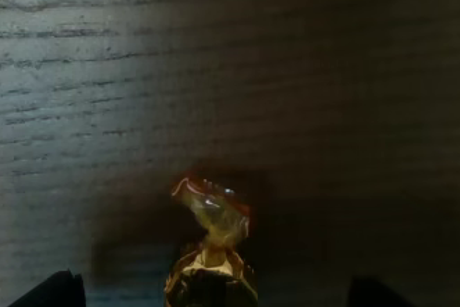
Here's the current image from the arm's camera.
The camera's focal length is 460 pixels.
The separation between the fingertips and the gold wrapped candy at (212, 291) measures 0.9 cm.
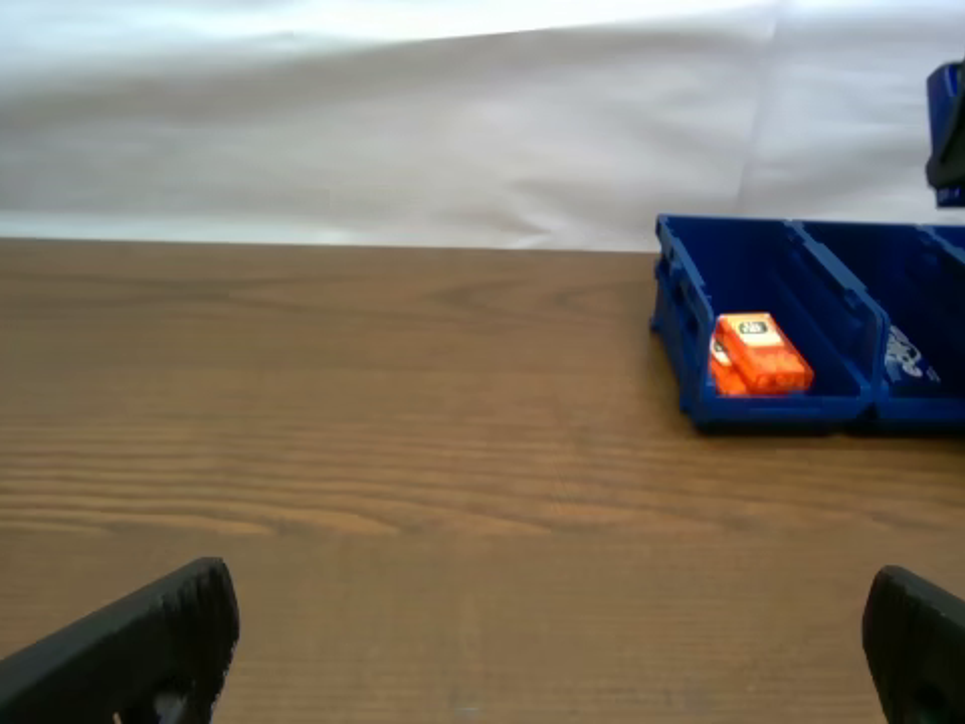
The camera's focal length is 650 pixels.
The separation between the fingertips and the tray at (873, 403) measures 32.8 cm.
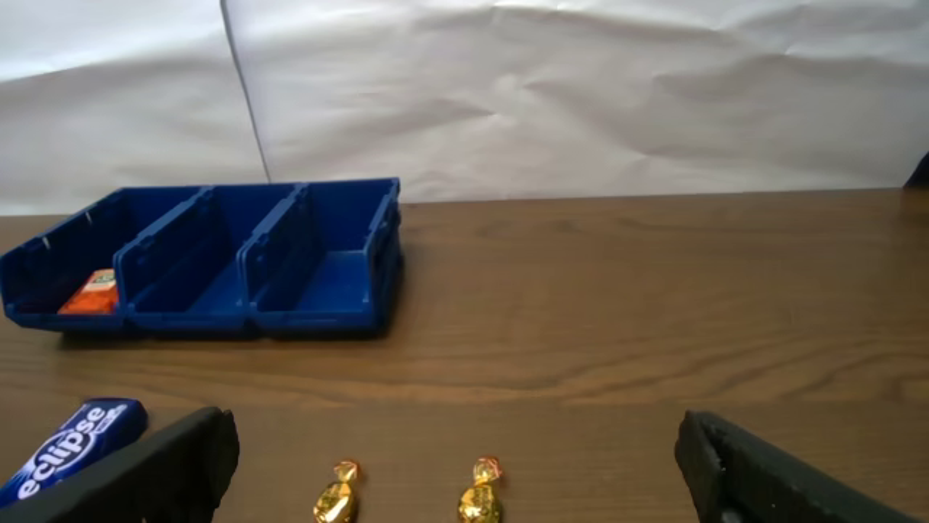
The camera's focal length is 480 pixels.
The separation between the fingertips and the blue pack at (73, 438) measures 30.5 cm.
